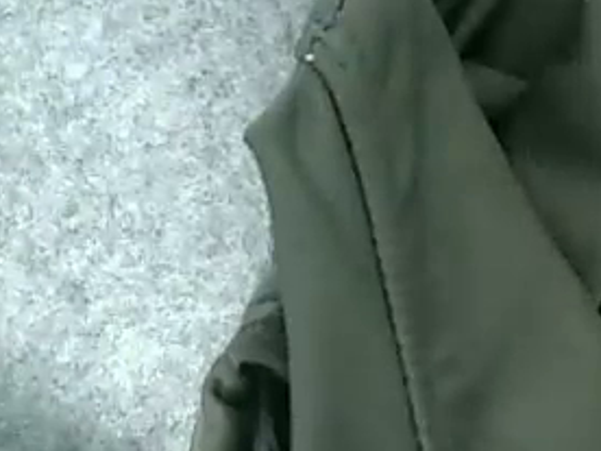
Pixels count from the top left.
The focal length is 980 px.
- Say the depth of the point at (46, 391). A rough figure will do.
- 233 millimeters
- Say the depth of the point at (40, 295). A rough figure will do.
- 232 millimeters
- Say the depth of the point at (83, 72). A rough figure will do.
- 226 millimeters
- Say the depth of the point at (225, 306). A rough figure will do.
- 226 millimeters
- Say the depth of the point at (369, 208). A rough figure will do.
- 150 millimeters
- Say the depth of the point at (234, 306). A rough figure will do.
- 226 millimeters
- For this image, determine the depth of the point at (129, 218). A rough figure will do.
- 228 millimeters
